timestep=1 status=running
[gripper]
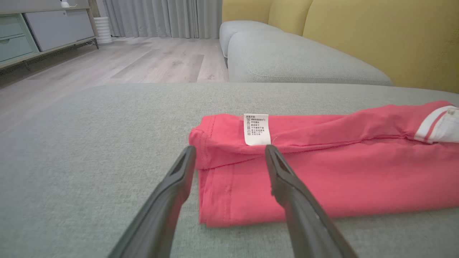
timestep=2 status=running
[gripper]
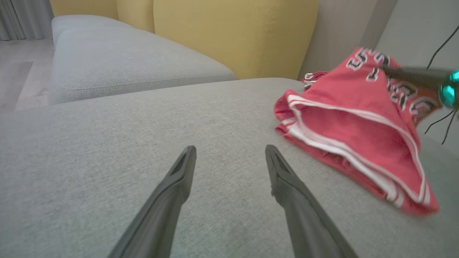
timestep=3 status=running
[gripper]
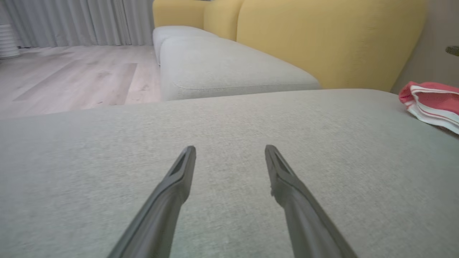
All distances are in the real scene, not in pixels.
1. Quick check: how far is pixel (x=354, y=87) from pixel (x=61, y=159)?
0.813 m
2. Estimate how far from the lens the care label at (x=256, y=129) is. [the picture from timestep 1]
It's 0.181 m away.
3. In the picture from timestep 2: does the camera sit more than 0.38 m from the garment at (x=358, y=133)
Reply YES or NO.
NO.
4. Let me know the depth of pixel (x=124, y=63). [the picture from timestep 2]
The camera is 0.487 m from pixel (x=124, y=63).
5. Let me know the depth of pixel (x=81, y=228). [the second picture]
About 0.107 m.
